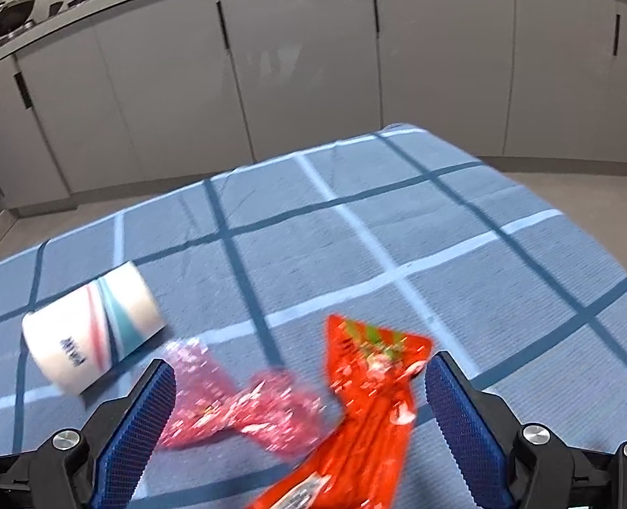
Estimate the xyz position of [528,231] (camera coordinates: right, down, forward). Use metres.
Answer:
(0.189, -0.020, 0.301)

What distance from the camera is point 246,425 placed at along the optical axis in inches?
7.65

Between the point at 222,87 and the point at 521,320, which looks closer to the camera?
the point at 521,320

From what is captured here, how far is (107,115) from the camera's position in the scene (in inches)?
44.70

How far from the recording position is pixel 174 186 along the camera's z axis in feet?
4.40

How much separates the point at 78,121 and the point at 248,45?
2.252ft

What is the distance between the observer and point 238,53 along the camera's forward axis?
3.307 feet

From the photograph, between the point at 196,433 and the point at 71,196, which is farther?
the point at 71,196

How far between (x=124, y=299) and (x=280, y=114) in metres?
1.03

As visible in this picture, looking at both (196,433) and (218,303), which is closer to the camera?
(196,433)

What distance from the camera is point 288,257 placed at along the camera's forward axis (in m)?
0.31

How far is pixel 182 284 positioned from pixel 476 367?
0.23 m

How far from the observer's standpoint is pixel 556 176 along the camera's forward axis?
120.4 cm

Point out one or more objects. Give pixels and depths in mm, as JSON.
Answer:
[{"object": "orange-red wrapper", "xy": [352, 450], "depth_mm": 176}, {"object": "crumpled pink wrapper", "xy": [233, 406], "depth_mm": 197}, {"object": "white paper cup", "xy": [93, 325], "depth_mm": 209}]

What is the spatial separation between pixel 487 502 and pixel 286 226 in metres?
0.29

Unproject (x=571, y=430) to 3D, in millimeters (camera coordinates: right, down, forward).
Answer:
(154, 103, 174)

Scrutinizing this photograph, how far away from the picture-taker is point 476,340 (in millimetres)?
234

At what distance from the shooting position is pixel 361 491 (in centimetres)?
16.2
